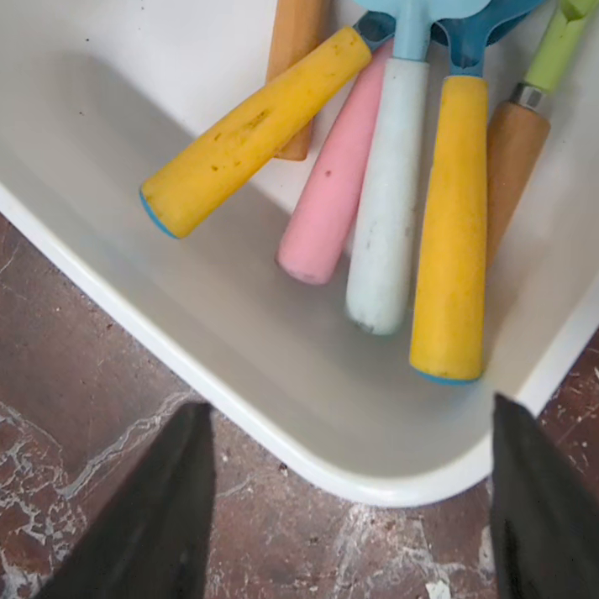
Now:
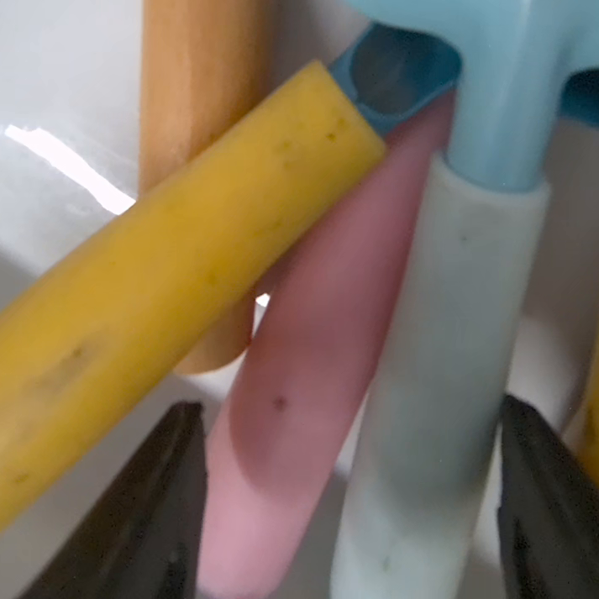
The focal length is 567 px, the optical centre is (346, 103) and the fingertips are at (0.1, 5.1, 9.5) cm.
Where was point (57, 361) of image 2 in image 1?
[255, 116]
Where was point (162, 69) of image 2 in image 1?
[283, 27]
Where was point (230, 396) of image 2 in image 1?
[309, 175]
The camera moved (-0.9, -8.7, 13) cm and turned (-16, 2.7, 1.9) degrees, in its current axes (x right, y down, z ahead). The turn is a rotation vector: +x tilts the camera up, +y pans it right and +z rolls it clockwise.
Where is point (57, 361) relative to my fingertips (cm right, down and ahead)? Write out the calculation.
Same point in image 1: (255, 116)
Lens distortion: small
Without the rotation = (255, 116) rotated by (16, -2.7, -1.9) degrees = (222, -43)
Parallax in y = -43 - 361 = -404 px
Pixels from centre = -43 - 103 = -146 px
Depth = (focal length * move down - pixels from centre * move ahead) / parallax = (567 * (-8.7) - (-146) * 13) / (-404) = (-4932.9 - (-1898)) / (-404) = -3034.9 / (-404) = 7.5 cm
Right of the camera ~ -3.8 cm
Down from the camera ~ 3.2 cm
Offset = (right, down, depth) - fingertips = (-3.8, 3.2, 7.5) - (0.1, 5.1, 9.5) = (-3.9, -1.9, -2.0) cm
Between the fingers? no
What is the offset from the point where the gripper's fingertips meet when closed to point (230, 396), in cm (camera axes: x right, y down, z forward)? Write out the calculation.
Same point in image 1: (309, 175)
Lens distortion: small
Without the rotation = (309, 175) rotated by (16, -2.7, -1.9) degrees = (281, 17)
Parallax in y = 17 - 396 = -379 px
Pixels from centre = 17 - 103 = -86 px
Depth = (focal length * move down - pixels from centre * move ahead) / parallax = (567 * (-8.7) - (-86) * 13) / (-379) = (-4932.9 - (-1118)) / (-379) = -3814.9 / (-379) = 10.1 cm
Right of the camera ~ -2.1 cm
Down from the camera ~ 4.9 cm
Offset = (right, down, depth) - fingertips = (-2.1, 4.9, 10.1) - (0.1, 5.1, 9.5) = (-2.2, -0.2, 0.6) cm
Between the fingers? maybe
